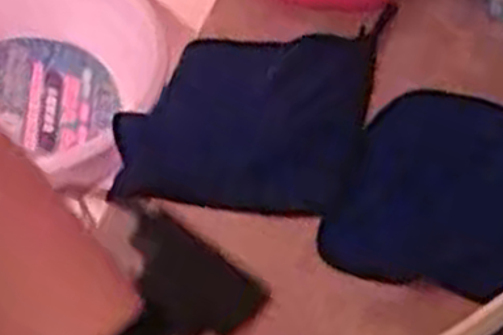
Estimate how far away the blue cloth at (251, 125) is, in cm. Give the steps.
Opposite edges: (113, 119), (366, 117)
Real span ~ 20.2 cm
Span in pixels = sqrt((366 - 113)**2 + (119 - 117)**2) = 253 px
Focal length ~ 1030 px
Distance from the camera = focal length * real span / span in pixels = 1030 * 20.2 / 253 = 82.2 cm
